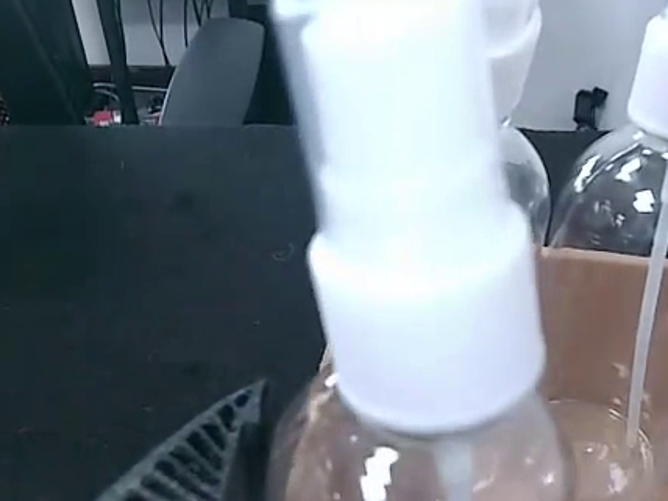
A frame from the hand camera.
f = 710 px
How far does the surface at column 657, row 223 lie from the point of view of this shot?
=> 13.7 cm
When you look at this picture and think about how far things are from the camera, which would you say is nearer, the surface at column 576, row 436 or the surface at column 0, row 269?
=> the surface at column 576, row 436
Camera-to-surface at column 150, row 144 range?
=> 31.6 cm
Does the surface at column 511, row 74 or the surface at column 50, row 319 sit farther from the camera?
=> the surface at column 50, row 319
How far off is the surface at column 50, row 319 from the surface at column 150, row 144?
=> 10.7 cm
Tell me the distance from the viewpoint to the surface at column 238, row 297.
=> 24.2 cm
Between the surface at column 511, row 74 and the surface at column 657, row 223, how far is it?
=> 4.3 cm
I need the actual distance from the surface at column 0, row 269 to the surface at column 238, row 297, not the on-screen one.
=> 8.7 cm
